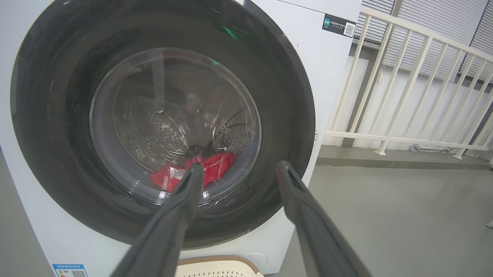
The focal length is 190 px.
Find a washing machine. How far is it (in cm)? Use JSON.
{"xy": [108, 130], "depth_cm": 34.1}
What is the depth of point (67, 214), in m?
0.342
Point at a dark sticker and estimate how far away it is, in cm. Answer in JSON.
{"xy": [336, 25], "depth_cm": 31.9}
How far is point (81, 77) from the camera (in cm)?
25.7
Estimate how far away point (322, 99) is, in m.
0.364
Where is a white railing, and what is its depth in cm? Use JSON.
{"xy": [449, 139], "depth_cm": 148.7}
